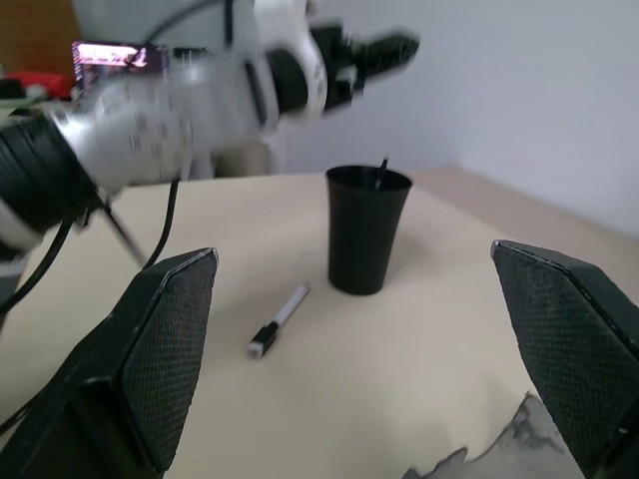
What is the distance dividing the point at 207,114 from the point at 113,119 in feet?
0.16

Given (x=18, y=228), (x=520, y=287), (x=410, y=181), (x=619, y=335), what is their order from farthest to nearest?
(x=410, y=181) → (x=18, y=228) → (x=520, y=287) → (x=619, y=335)

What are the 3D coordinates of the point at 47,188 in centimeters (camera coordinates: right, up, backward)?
(-14.0, 2.7, -20.4)

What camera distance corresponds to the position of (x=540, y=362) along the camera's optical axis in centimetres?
8.0

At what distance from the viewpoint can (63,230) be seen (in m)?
0.23

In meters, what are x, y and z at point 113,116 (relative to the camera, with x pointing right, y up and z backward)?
(-0.107, 0.066, -0.208)

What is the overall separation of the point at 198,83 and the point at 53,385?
0.20 m

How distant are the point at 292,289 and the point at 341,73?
209 mm

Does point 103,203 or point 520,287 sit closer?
point 520,287

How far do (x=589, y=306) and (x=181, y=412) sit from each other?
0.250 feet

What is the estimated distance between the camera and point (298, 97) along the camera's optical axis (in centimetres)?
25.4

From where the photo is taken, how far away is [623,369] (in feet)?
0.20

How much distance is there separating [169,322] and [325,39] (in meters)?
0.24

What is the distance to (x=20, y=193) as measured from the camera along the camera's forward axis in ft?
0.65

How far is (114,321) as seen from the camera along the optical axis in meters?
0.06

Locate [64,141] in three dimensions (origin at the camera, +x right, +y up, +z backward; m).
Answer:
(-0.132, 0.052, -0.205)

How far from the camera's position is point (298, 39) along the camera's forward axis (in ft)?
0.79

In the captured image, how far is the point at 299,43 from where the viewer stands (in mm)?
243

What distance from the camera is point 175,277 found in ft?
0.25

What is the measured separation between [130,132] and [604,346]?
223mm

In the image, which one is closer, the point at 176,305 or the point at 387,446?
the point at 176,305

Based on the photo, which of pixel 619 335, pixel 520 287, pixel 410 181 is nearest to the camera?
pixel 619 335

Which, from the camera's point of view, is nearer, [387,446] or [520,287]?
[520,287]
